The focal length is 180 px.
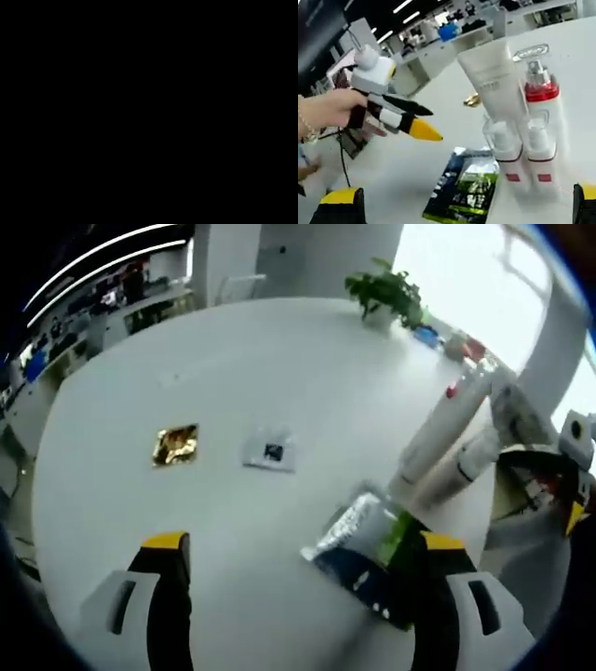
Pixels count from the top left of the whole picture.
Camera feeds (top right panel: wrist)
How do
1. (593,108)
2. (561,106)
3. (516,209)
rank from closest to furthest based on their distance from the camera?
(561,106)
(516,209)
(593,108)

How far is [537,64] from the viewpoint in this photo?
0.158 m

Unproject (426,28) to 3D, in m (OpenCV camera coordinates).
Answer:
(-0.589, -2.209, 4.467)

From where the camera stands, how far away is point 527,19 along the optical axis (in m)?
2.195

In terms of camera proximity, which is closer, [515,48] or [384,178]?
[384,178]

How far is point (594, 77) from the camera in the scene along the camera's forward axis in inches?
12.28

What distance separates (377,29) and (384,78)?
18.462 ft

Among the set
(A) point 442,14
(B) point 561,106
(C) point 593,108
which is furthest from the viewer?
(A) point 442,14

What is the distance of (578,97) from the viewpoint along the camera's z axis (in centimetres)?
29.8

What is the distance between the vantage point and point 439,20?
517.1 cm

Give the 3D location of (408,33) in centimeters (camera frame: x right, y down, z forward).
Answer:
(-121.9, -233.9, 510.9)

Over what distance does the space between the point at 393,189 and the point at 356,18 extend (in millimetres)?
5048

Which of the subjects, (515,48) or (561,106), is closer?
(561,106)

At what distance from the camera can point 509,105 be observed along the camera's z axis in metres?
0.200

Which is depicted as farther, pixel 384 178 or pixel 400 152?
pixel 400 152

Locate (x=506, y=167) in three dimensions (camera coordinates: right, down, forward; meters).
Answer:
(0.063, 0.060, 0.183)

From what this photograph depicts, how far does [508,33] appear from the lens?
6.639 ft

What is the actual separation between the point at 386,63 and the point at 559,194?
1.066ft

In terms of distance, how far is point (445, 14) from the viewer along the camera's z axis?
5.088 metres

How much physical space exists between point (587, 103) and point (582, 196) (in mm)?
290

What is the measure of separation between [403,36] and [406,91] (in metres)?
2.212

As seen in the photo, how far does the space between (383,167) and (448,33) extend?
106.63 inches

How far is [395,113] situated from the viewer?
0.271 m
